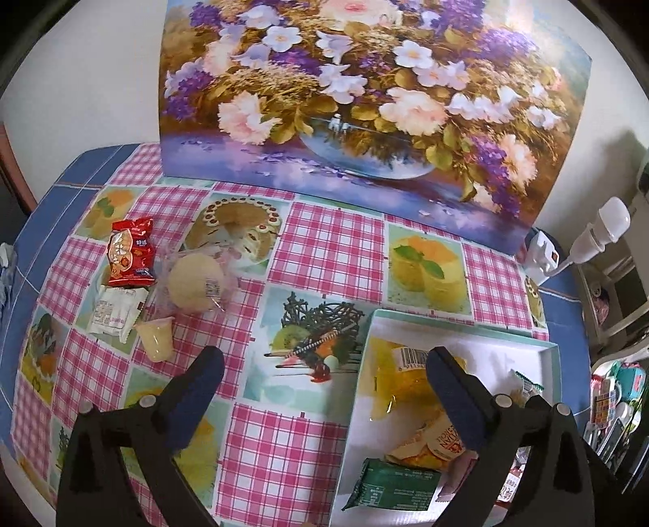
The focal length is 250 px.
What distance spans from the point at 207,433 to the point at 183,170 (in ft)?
1.17

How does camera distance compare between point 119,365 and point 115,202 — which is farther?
point 115,202

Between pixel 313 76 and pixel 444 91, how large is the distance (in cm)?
15.1

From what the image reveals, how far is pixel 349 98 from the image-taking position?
0.753 feet

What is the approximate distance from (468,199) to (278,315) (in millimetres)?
287

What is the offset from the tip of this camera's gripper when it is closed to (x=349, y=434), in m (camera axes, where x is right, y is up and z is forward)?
(0.024, -0.104, 0.058)

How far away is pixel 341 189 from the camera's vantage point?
31.4 cm

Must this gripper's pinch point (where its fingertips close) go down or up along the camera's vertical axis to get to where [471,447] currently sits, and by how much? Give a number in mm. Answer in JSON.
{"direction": "down", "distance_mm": 24}

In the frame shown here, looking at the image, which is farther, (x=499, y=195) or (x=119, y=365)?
(x=499, y=195)

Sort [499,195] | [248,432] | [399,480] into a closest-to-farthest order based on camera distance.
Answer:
[399,480]
[248,432]
[499,195]

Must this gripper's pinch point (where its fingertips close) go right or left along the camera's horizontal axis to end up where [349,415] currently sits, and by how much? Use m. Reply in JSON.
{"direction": "right", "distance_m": 0.024}

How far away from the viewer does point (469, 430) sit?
0.06m

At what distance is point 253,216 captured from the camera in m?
0.30

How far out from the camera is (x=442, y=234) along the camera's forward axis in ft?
1.08

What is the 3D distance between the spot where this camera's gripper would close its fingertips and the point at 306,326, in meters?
0.11

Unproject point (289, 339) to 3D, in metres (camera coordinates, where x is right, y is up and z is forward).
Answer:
(-0.032, -0.058, 0.231)

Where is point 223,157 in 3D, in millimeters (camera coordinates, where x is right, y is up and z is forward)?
(-140, 169, 299)

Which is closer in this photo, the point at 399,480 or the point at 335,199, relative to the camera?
the point at 399,480

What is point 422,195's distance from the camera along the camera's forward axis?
0.980 ft

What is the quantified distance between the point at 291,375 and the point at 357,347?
0.231 feet

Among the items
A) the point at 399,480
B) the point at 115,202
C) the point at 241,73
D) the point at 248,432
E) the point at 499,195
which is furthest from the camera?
the point at 115,202

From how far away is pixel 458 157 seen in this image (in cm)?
25.2

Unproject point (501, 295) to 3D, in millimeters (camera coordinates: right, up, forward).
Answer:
(254, -25, 288)

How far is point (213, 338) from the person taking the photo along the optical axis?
22.1 cm

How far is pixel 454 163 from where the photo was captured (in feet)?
0.85

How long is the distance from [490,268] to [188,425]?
0.39m

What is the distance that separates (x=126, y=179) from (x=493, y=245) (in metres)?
0.64
